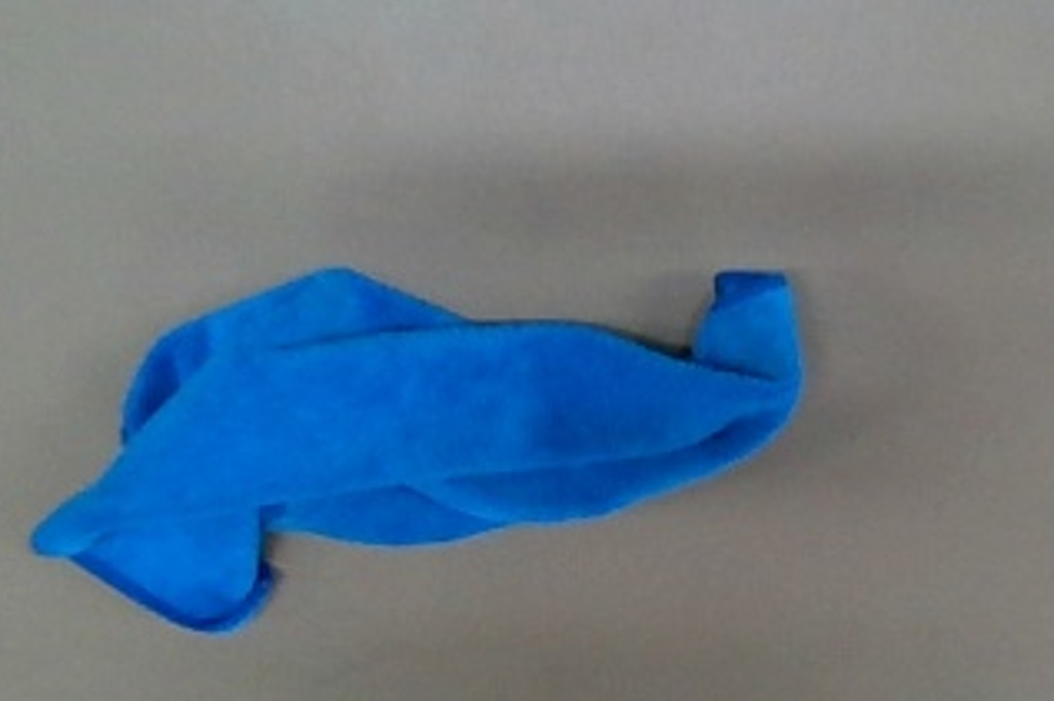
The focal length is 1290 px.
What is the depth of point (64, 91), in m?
0.45
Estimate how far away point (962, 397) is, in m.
0.48
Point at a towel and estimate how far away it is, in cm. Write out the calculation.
Position in the image: (330, 403)
Edge pixels: (44, 521), (788, 293)
Size in the image = √((788 − 44)² + (521 − 293)²) = 778 px
Physical size ≈ 27.3 cm
Depth = focal length × physical size / size in the image = 1290 × 27.3 / 778 = 45.3 cm
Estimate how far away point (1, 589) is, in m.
0.49
